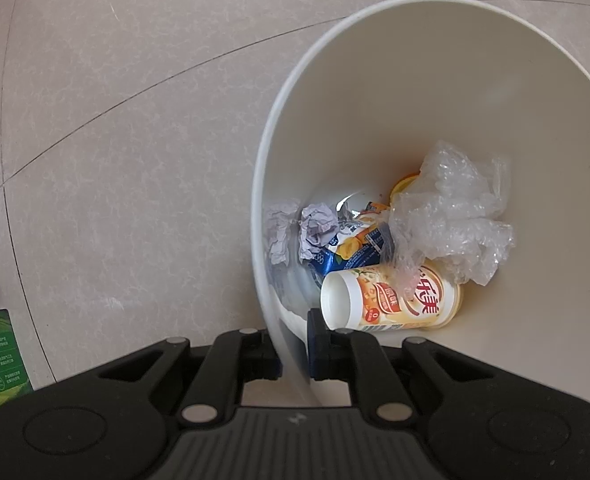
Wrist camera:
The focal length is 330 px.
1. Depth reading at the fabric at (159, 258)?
no fabric in this image
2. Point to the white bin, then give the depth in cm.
(500, 94), 17.2 cm
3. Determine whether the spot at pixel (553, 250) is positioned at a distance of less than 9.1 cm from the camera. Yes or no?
no
